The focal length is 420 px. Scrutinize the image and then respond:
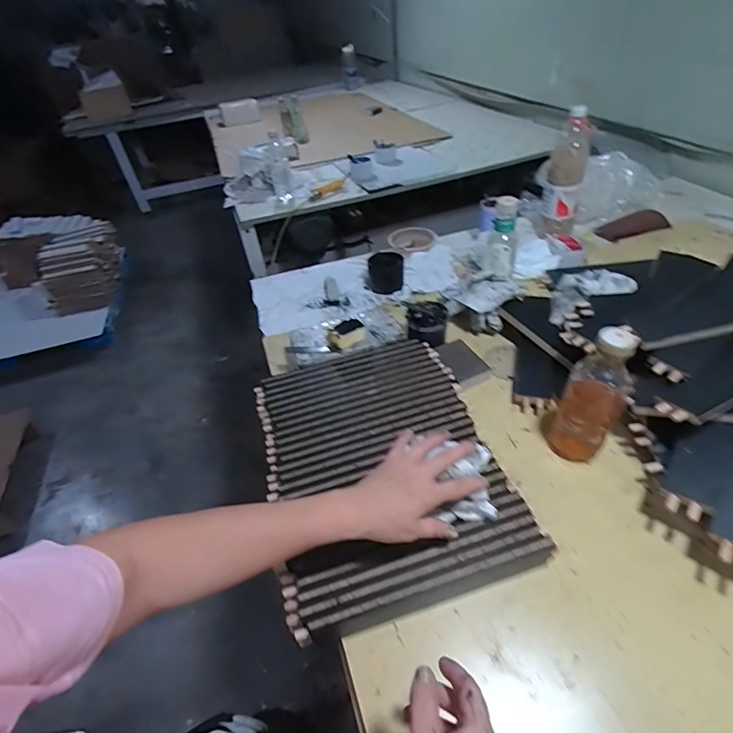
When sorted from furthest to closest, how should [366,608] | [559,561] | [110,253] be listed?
[110,253] → [559,561] → [366,608]

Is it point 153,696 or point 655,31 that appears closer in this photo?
point 153,696

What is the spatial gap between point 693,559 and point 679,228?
0.91 metres

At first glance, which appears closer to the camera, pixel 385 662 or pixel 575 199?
pixel 385 662

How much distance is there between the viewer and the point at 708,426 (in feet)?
1.78

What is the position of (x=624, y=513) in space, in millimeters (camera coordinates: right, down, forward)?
(340, 194, 558)

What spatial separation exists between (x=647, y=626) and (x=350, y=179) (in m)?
1.50

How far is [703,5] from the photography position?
4.336 ft

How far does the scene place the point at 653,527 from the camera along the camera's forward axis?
54.2 cm

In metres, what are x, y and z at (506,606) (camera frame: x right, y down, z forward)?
(0.161, 0.276, 0.488)

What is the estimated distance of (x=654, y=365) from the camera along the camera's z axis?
23.41 inches

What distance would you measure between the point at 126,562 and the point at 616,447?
0.64m

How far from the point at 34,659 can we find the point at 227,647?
3.681 ft

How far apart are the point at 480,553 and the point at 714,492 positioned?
277 millimetres

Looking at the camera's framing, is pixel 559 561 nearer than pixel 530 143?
Yes

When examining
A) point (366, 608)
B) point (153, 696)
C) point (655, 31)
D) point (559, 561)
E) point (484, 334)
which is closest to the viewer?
point (366, 608)

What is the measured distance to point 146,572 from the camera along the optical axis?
329 mm

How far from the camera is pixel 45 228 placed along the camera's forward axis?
2266mm

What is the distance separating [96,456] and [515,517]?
193.7cm

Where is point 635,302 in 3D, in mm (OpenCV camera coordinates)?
(435, -103, 686)

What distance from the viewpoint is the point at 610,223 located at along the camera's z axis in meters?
1.15

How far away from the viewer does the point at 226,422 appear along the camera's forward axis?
214.1 centimetres

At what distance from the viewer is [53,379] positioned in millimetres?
2184
